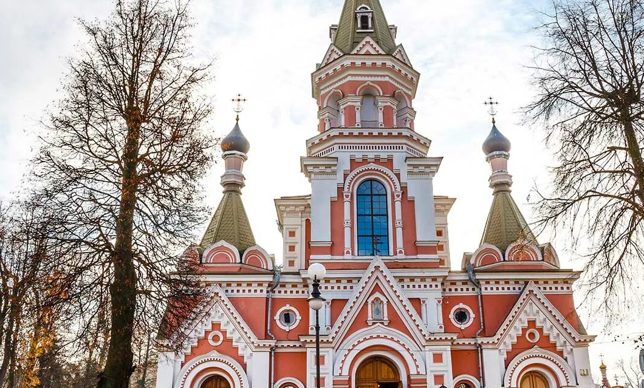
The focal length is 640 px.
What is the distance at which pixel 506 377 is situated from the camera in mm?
25360

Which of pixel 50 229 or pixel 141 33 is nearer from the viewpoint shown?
pixel 50 229

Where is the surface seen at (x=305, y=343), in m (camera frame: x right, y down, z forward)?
(-0.63, 5.89, 25.43)

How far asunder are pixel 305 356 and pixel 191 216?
10464mm

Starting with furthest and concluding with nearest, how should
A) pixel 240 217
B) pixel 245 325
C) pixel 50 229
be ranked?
pixel 240 217 → pixel 245 325 → pixel 50 229

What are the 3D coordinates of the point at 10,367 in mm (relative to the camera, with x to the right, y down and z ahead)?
(-14457, 8029, 30647)

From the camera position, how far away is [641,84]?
17719 millimetres

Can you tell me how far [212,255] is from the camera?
28.0 meters

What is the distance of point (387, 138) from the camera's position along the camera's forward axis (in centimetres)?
2880

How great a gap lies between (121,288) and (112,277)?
0.75m

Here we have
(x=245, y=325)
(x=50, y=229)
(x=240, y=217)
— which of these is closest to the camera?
(x=50, y=229)

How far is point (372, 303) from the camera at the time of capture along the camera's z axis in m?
25.4

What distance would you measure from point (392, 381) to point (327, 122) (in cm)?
1237

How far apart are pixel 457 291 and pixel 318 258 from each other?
6.20 m

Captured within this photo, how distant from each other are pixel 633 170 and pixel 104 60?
15343 millimetres

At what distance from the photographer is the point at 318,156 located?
28.4 m

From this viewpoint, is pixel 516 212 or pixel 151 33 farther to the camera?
pixel 516 212

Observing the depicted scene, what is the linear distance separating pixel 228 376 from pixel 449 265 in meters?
13.2

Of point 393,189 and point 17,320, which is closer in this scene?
point 17,320

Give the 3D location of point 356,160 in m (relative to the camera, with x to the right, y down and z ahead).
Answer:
(1.57, -1.51, 28.64)

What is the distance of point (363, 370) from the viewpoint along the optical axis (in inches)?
996

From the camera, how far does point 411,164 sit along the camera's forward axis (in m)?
28.5

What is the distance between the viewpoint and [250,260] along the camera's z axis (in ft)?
92.5
